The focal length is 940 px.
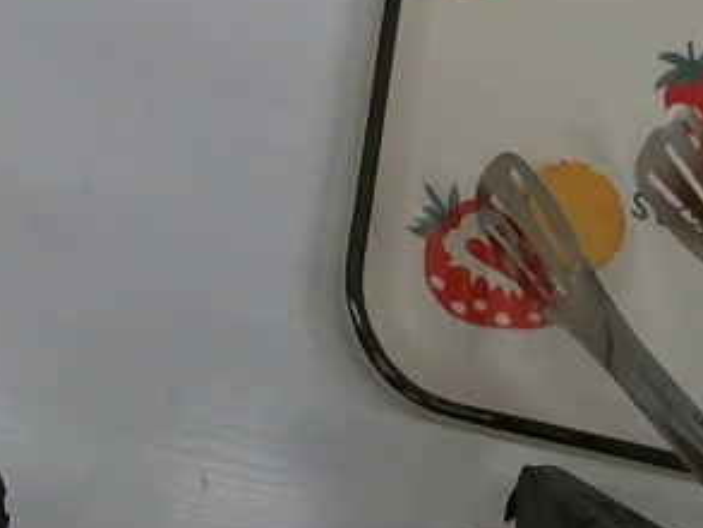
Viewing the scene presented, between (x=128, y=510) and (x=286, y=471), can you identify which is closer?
(x=128, y=510)

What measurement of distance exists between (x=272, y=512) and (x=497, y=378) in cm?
9.8

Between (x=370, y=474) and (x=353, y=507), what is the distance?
13 mm

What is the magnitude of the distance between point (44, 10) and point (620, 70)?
22.6 cm

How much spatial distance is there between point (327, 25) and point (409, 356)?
0.400 ft

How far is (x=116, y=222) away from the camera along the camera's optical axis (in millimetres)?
300

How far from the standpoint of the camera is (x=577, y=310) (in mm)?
357

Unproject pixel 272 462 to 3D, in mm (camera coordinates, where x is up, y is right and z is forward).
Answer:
(-65, -26, 302)

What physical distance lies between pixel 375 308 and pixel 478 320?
42 millimetres

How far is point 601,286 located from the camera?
1.197 feet

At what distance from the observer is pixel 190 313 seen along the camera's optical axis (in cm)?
30.3

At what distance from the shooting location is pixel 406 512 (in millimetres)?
318

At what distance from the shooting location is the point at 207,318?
305 millimetres

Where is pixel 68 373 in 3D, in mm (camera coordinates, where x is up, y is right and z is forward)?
(-33, -87, 283)

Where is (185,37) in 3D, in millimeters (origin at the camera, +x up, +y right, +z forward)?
(76, -56, 324)

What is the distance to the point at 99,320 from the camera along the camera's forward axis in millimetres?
291

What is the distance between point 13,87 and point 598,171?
0.220 meters

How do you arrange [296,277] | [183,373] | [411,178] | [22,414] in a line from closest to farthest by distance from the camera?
[22,414] < [183,373] < [296,277] < [411,178]

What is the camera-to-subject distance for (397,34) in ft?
1.125

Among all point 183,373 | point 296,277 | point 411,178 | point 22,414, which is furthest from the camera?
point 411,178

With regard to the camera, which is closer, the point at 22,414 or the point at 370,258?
the point at 22,414

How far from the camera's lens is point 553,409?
1.142ft

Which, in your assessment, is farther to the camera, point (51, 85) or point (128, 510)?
point (51, 85)
